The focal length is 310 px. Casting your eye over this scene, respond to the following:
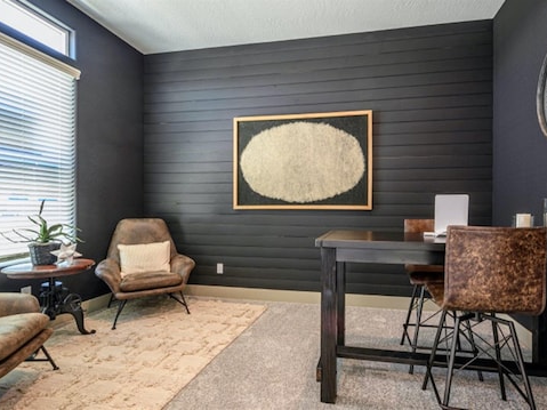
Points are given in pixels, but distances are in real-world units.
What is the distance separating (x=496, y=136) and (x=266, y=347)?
2966mm

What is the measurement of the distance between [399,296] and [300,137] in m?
2.08

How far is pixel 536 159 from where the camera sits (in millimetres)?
2260

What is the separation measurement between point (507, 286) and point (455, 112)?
2.30m

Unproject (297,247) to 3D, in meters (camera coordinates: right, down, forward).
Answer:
(0.29, 0.49, 3.66)

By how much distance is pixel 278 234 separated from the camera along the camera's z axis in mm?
3727

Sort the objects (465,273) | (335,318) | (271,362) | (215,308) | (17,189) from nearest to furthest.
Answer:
(465,273), (335,318), (271,362), (17,189), (215,308)

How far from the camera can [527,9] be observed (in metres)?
2.38

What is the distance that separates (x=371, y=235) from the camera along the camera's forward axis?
2058 mm

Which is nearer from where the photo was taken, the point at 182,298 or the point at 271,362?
the point at 271,362

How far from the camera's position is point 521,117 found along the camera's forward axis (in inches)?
97.5

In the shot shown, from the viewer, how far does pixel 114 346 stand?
2619 mm

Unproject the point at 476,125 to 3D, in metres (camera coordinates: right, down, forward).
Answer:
(2.12, -0.83, 3.09)

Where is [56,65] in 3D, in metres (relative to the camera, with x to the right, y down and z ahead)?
(-1.98, -1.28, 3.06)

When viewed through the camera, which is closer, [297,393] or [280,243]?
[297,393]

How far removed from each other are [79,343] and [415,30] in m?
4.34

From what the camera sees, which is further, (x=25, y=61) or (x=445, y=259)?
(x=25, y=61)

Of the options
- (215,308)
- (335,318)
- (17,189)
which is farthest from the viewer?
(215,308)

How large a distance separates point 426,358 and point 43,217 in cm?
335

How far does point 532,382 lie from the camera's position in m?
1.93

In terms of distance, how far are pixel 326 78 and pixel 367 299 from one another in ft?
8.35

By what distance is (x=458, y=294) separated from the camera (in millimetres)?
1532

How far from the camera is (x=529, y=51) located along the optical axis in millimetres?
2355
